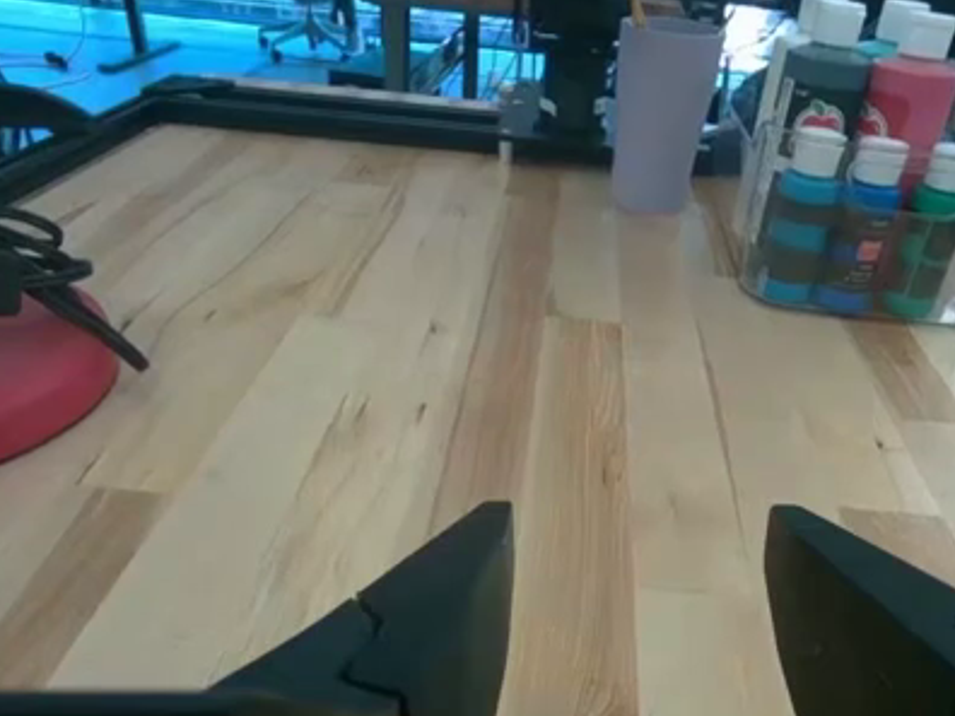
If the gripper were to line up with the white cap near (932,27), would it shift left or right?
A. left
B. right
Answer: B
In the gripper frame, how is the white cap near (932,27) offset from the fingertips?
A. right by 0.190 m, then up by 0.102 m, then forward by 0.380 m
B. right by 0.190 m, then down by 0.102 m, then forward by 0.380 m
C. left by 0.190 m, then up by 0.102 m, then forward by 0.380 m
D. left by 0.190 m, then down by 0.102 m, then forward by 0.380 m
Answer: A
